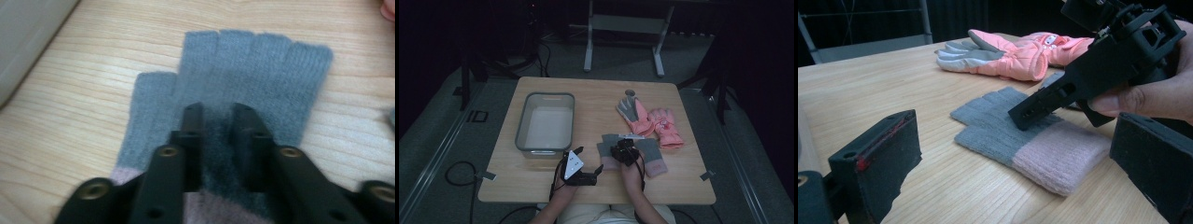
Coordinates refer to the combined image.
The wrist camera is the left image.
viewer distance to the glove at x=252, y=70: 10 centimetres
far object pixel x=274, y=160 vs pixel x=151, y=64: pixel x=151, y=64
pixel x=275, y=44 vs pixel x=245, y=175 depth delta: 3 centimetres
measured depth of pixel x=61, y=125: 14 centimetres
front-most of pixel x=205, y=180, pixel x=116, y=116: pixel x=205, y=180
